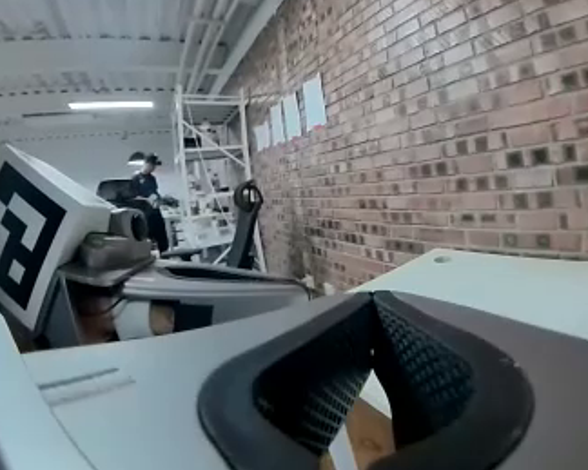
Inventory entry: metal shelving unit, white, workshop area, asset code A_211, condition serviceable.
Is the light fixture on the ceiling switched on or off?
The light fixture on the ceiling is switched on.
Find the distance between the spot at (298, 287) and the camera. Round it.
The camera is 0.16 m from the spot at (298, 287).
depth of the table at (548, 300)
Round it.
The camera is 0.41 m from the table at (548, 300).
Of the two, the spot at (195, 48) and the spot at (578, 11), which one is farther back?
It's the spot at (195, 48).
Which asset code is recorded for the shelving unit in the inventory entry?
The asset code recorded for the shelving unit is A_211.
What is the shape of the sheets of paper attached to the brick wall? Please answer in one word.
Rectangular
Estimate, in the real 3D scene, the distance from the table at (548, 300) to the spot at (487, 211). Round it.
Estimated: 0.37 m.
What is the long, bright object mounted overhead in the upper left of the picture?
It is a ceiling light.
